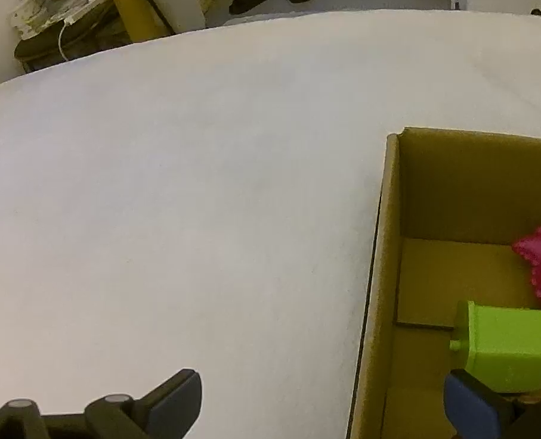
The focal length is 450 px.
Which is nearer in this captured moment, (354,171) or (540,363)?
(540,363)

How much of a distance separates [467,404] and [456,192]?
0.578 ft

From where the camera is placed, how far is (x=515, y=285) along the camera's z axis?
9.91 inches

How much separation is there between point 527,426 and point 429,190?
0.663ft

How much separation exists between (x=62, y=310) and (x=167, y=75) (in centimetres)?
38.2

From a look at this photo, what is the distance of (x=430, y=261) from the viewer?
0.920ft

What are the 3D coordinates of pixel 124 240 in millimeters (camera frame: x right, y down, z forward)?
(-135, 17, 396)

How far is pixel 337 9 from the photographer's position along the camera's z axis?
5.737 feet

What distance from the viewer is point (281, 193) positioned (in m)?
0.38

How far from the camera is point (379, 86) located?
1.509ft

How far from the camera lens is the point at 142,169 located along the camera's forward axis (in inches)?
18.31

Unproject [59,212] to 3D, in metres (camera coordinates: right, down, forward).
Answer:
(-0.239, -0.013, 0.461)

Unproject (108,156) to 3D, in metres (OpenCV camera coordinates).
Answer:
(-0.195, -0.079, 0.505)

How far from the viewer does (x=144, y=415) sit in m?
0.10

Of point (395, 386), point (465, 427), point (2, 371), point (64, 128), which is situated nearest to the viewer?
point (465, 427)

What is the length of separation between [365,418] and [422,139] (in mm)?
153

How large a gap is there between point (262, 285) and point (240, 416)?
9.9 centimetres

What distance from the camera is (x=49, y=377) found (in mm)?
316

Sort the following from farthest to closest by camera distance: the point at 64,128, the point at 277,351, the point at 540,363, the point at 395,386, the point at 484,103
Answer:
the point at 64,128 → the point at 484,103 → the point at 277,351 → the point at 395,386 → the point at 540,363

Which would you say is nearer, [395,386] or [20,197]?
[395,386]

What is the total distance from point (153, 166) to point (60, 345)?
21.0cm

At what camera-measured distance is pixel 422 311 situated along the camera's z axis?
25.9 cm

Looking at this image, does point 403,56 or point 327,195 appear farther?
point 403,56
